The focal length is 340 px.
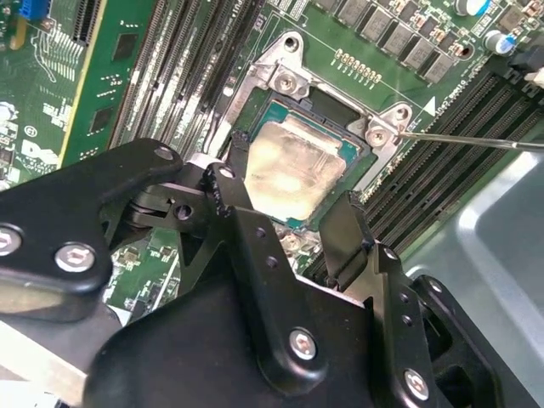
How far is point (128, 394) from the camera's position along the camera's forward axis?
0.048 meters

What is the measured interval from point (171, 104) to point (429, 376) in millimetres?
129

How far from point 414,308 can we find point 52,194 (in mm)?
92

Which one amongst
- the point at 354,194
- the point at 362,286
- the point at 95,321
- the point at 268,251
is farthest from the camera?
the point at 354,194

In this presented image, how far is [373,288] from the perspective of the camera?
98mm

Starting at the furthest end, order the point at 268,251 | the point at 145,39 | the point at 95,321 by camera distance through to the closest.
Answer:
1. the point at 145,39
2. the point at 268,251
3. the point at 95,321

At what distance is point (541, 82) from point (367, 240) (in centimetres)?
8.6

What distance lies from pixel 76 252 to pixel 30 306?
0.011m

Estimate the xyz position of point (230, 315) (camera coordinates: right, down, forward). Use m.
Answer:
(-0.008, 0.023, 0.068)

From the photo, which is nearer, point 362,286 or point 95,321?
point 95,321

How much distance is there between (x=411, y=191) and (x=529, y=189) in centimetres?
5.0

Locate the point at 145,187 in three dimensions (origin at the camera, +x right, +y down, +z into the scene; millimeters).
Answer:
(-34, -4, 92)

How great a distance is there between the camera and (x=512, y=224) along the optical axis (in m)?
0.152

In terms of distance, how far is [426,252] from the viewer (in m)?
0.185

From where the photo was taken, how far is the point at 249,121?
145mm

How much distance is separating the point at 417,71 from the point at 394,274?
0.270 feet

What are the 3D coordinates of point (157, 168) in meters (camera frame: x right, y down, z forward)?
(-0.032, -0.010, 0.096)

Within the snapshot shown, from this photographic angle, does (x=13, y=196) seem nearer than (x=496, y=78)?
Yes

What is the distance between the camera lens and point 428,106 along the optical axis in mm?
143

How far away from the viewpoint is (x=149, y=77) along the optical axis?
0.438 ft

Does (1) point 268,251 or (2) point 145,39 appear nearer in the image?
(1) point 268,251

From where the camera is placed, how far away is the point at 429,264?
18.0 centimetres

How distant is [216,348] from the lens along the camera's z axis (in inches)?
2.39
